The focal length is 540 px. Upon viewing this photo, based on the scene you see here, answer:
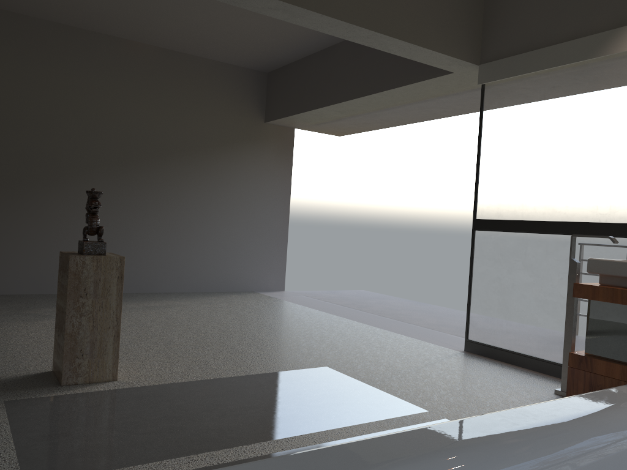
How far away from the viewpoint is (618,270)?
2.97 meters

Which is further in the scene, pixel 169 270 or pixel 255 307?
pixel 169 270

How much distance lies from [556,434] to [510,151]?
617cm

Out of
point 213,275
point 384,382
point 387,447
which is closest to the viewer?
point 387,447

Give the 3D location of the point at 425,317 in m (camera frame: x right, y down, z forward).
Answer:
(1.26, 0.99, 6.11)

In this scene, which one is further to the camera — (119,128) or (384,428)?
(119,128)

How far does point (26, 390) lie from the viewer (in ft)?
9.12

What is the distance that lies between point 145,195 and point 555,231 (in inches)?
184

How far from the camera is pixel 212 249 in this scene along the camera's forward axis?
708 cm

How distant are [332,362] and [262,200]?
4.00 meters

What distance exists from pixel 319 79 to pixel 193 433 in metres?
4.81

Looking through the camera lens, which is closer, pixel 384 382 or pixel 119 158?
pixel 384 382

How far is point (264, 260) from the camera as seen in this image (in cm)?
751

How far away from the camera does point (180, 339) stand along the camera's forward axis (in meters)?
4.17

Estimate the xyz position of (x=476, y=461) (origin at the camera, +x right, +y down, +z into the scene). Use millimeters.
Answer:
(321, 457, 1072)

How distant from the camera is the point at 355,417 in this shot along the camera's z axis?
2703mm

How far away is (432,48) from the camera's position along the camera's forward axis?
408cm

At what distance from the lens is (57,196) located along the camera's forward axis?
6.05 metres

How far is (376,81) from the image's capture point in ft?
17.9

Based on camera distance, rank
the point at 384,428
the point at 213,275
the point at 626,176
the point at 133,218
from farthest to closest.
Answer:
the point at 213,275 > the point at 133,218 > the point at 626,176 > the point at 384,428

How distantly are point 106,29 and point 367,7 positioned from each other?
367cm

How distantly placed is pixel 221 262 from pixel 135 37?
2.93m

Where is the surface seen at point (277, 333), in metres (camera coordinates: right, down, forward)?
(-0.31, 0.89, 4.68)
